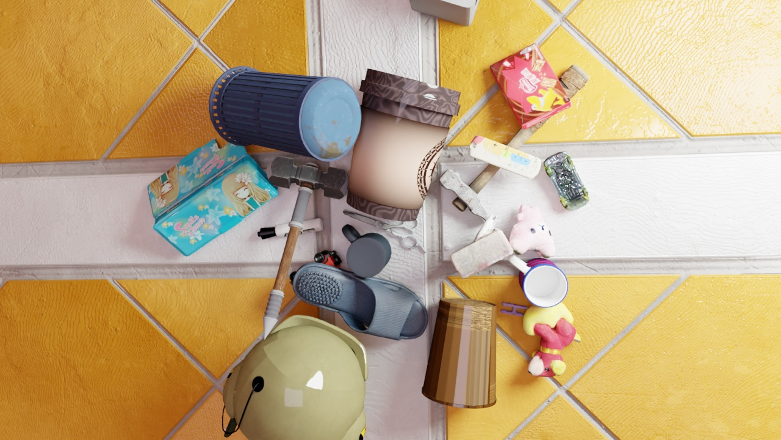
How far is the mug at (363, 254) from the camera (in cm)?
101.7
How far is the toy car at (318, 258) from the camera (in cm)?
104.5
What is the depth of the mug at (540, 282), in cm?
98.3
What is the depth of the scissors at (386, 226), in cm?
104.2
